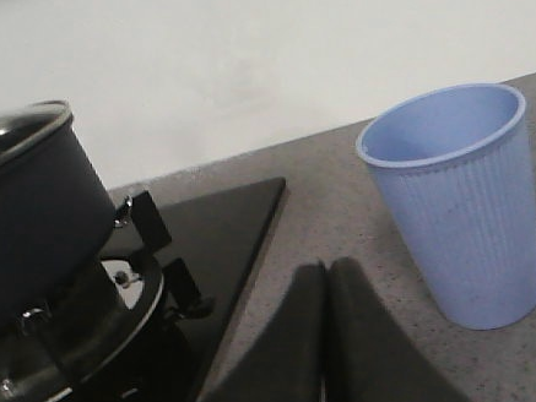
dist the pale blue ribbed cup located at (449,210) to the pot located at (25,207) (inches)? 9.4 inches
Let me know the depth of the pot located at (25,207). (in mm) 345 millimeters
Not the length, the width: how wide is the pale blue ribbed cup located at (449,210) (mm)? 66 millimeters
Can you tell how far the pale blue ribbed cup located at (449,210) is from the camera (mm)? 266 millimeters
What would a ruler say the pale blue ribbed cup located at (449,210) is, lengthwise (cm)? 12.2 centimeters
